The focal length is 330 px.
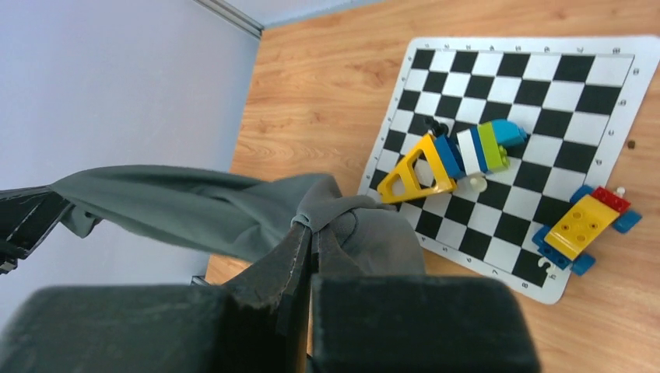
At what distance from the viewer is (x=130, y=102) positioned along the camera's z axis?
0.756 meters

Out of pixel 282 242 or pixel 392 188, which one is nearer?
pixel 282 242

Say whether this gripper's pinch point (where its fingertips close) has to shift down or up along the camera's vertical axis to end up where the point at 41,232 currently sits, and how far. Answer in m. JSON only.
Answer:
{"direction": "down", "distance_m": 0.032}

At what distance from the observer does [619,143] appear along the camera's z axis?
1.260 feet

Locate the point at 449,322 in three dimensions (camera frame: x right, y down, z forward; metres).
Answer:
(0.012, 0.013, 0.031)

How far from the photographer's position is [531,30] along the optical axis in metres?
0.467

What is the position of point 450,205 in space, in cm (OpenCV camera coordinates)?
(18.6, 3.2, 50.1)

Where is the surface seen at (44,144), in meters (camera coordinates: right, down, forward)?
(-0.561, -0.081, 0.657)

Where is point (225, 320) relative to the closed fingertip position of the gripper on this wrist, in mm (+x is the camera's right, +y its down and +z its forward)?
(-6, -2, -110)

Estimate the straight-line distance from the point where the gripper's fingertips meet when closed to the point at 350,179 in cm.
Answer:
48.9

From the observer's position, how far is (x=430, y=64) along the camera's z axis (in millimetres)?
563

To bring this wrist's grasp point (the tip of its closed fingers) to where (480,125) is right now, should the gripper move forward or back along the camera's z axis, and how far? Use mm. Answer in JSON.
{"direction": "forward", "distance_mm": 312}

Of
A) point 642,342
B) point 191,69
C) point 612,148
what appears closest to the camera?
point 642,342

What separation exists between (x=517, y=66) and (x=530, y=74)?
0.023m

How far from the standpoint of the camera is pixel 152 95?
30.95 inches

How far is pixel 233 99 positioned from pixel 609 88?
32.30 inches

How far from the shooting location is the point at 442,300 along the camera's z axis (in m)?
0.033

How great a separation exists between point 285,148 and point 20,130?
0.508 m

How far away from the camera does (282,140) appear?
0.787m

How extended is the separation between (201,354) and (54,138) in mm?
837

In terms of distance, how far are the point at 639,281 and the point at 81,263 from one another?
963 mm

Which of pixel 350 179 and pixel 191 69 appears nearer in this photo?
pixel 350 179

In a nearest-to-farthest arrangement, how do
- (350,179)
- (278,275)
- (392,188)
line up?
(278,275) → (392,188) → (350,179)

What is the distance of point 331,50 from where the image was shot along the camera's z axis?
2.378 ft

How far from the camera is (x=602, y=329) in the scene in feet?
1.210

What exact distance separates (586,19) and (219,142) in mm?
815

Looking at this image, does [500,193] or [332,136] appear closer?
[500,193]
